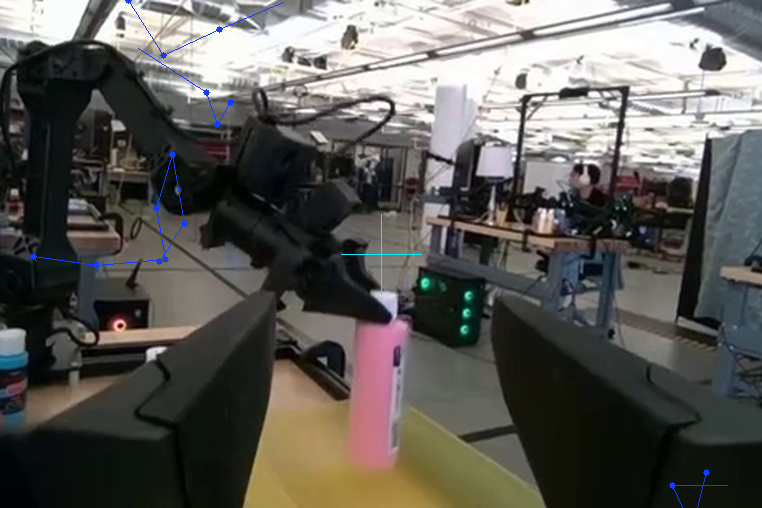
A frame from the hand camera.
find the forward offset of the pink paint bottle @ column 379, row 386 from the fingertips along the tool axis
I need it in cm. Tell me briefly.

About 32.1 cm.

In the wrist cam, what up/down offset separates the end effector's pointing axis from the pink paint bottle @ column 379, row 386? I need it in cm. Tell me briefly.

26.2 cm down relative to the gripper axis.

